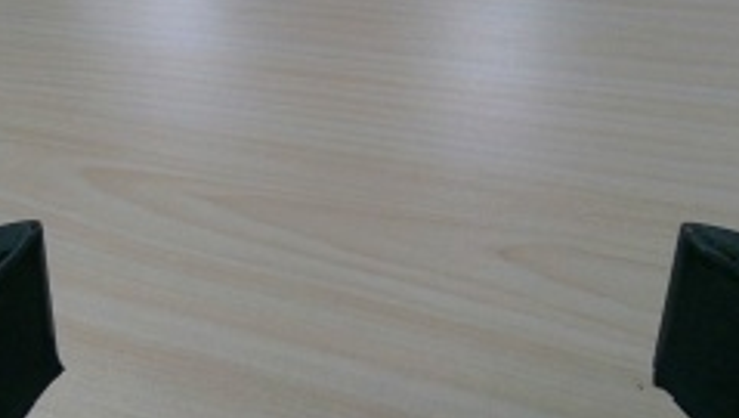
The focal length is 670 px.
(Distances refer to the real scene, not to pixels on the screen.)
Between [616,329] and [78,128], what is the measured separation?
0.206 m

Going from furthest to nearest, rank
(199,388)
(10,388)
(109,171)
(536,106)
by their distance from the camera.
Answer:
(536,106)
(109,171)
(199,388)
(10,388)

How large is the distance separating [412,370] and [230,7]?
10.50 inches

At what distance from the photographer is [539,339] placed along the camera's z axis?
6.95 inches

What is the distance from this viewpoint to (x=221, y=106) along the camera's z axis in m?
0.273

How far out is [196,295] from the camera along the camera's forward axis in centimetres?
18.5

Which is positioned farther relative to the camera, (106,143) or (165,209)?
(106,143)

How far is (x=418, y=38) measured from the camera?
0.329 meters

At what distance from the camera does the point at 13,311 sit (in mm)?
74

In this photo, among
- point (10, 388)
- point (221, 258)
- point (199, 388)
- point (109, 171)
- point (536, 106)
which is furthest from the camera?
point (536, 106)

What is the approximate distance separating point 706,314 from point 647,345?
9.5 cm

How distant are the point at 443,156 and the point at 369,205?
4.0 cm

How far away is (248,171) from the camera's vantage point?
236 millimetres

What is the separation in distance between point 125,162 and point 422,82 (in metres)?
0.129

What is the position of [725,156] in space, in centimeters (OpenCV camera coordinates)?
(12.2, -1.8, 24.8)

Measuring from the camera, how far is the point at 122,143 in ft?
0.821

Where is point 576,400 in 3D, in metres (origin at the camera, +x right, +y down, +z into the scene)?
(0.047, 0.044, 0.161)

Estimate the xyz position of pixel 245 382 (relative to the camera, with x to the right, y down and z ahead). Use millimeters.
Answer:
(-30, 42, 161)

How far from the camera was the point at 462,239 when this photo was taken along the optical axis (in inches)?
8.16

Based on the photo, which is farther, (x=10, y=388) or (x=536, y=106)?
(x=536, y=106)

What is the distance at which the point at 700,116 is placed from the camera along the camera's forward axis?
10.65 inches

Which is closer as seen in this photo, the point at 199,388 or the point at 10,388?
the point at 10,388

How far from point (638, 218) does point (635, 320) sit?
0.046m
